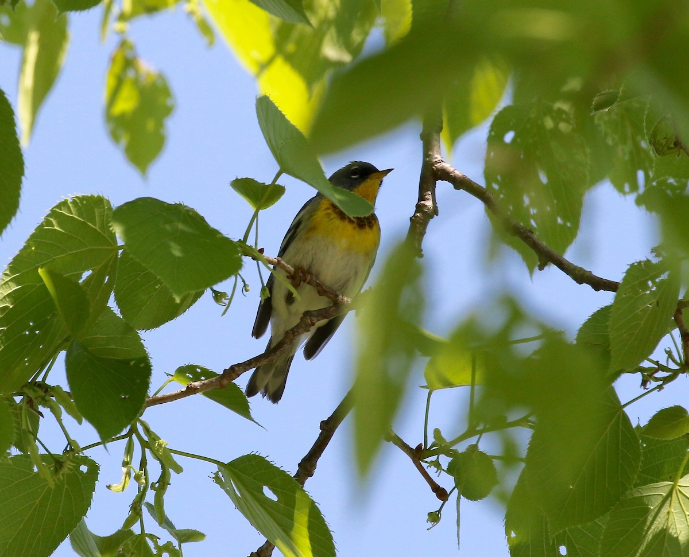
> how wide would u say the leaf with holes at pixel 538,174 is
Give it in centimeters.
3.7
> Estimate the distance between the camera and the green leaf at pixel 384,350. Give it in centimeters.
36.5
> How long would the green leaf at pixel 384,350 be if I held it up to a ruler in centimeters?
7.7
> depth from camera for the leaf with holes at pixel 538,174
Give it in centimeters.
38.3
